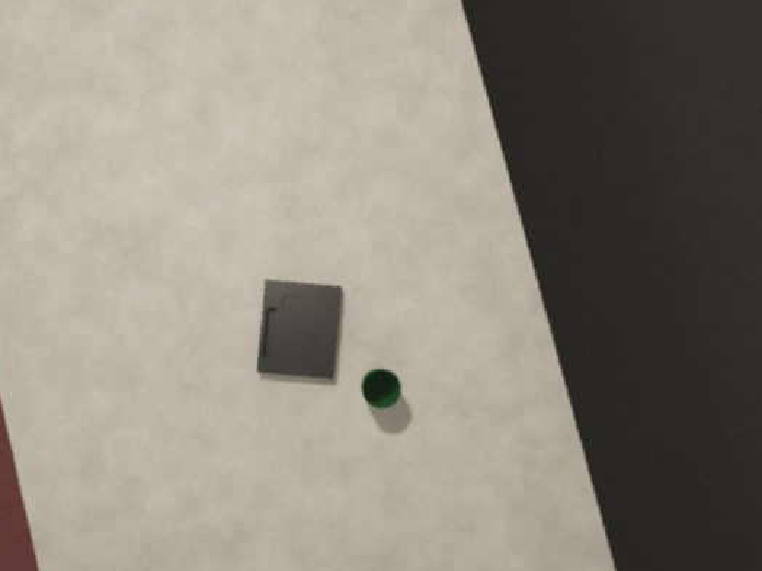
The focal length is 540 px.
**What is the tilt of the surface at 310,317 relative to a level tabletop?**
0°

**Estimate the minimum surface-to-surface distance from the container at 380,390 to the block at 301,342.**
4 cm

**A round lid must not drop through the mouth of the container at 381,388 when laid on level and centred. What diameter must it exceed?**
5 cm

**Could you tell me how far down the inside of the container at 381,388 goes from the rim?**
9 cm

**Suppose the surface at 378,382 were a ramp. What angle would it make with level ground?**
1°

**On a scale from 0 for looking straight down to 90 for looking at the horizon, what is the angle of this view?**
9°

